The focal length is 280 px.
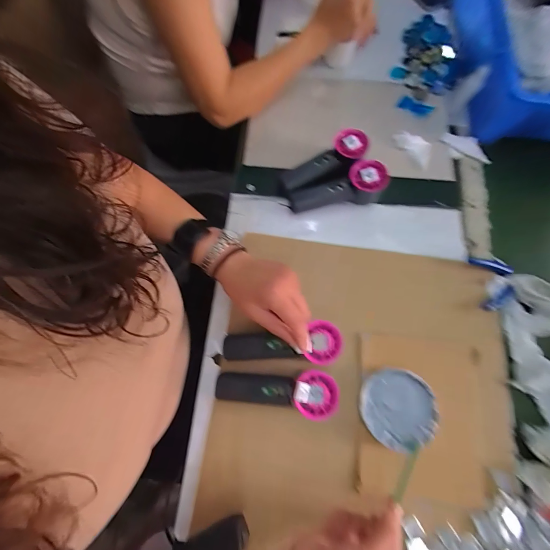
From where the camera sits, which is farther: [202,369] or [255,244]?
[255,244]

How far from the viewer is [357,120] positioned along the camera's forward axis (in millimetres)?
536

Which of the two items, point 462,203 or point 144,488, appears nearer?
point 462,203

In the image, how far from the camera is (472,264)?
1.453ft

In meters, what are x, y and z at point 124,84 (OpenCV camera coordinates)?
(-0.323, -0.408, 0.593)

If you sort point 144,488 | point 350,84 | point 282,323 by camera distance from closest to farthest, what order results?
point 282,323
point 350,84
point 144,488

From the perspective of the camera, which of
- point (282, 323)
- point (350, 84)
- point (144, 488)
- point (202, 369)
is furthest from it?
point (144, 488)

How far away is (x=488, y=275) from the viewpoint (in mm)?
445

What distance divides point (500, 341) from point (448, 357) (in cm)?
9.5

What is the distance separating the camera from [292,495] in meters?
0.367

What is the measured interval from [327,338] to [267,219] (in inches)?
8.93

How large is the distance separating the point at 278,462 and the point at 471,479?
0.256 meters

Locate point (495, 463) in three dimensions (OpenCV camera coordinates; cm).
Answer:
(29.7, 25.4, 37.2)

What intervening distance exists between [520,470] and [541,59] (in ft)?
2.006

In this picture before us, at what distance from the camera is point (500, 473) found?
370 millimetres

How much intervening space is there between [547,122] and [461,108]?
0.440 ft

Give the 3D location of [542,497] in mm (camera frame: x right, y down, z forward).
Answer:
(339, 283, 352)

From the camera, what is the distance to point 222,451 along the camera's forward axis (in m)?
0.395

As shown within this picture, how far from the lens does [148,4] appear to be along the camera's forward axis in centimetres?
41.3

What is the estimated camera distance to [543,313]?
41.5 centimetres

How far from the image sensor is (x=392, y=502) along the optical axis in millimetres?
314

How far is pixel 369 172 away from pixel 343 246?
4.83 inches

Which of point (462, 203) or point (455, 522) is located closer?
point (455, 522)
